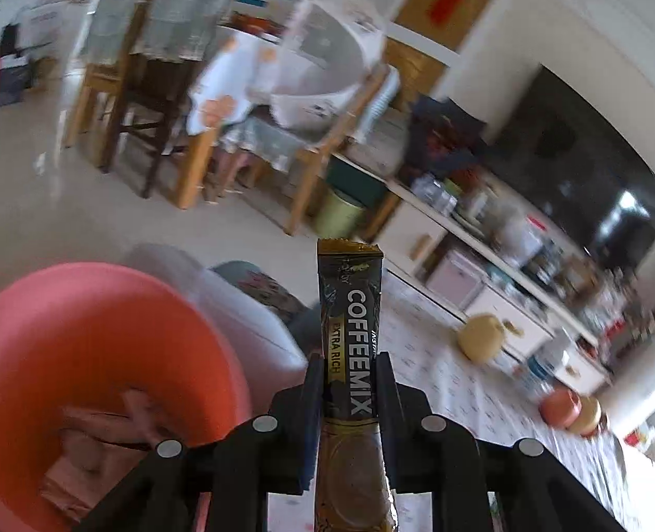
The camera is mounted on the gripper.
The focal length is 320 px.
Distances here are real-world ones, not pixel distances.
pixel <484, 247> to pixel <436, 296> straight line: 0.34 meters
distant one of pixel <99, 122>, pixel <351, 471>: Pixel <99, 122>
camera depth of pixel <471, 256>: 1.42 meters
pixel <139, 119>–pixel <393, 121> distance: 1.23 meters
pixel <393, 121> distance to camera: 1.47 meters
